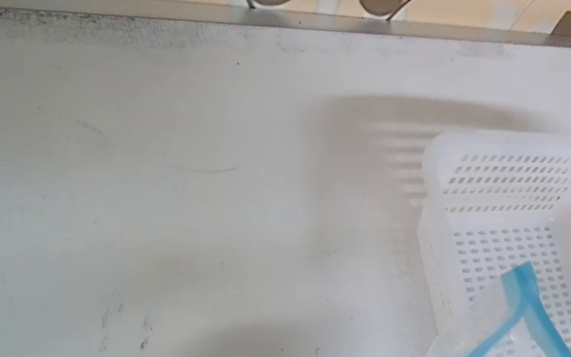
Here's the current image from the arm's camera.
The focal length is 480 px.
Q: Depth comparison between the spot at pixel (384, 224) and the spot at pixel (320, 346): which is farther?
(a) the spot at pixel (320, 346) (b) the spot at pixel (384, 224)
A: b
Q: whats closer to the camera the spot at pixel (43, 291) or the spot at pixel (547, 236)
(a) the spot at pixel (547, 236) (b) the spot at pixel (43, 291)
A: b
Q: Can you estimate how far the spot at pixel (261, 186) is from the spot at pixel (547, 236)?
(a) 697 mm (b) 147 mm (c) 1518 mm (d) 320 mm
A: d
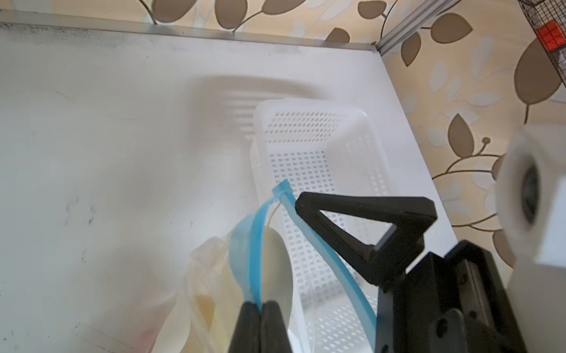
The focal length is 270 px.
Q: Depth comparison between the spot at pixel (495, 112) and the spot at pixel (199, 213): which is farther?
(a) the spot at pixel (199, 213) (b) the spot at pixel (495, 112)
A: b
Q: whats closer to the camera the spot at pixel (331, 37) or the spot at pixel (256, 135)
(a) the spot at pixel (331, 37) (b) the spot at pixel (256, 135)
A: b
Q: Can you estimate how far the spot at pixel (540, 57) is from the spot at pixel (199, 213)?
(a) 767 mm (b) 1297 mm
A: a
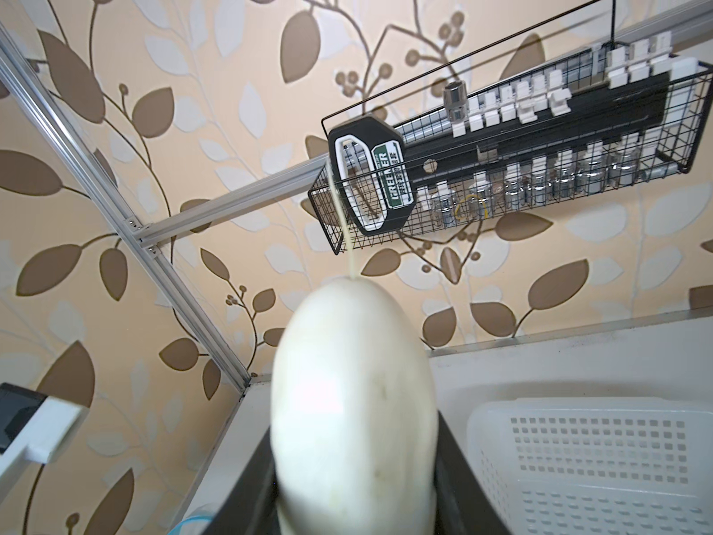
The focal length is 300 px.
Q: Depth comparison between the spot at pixel (350, 26) and the pale cabbage at pixel (354, 393): which is farther?
(a) the pale cabbage at pixel (354, 393) (b) the spot at pixel (350, 26)
A: b
Q: whats closer to the camera the spot at pixel (332, 122) or the spot at pixel (157, 153)
(a) the spot at pixel (157, 153) (b) the spot at pixel (332, 122)
A: b
Q: Can you estimate how far the spot at pixel (151, 92) is from the pale cabbage at pixel (354, 393)?
(a) 412 mm (b) 627 mm
A: b
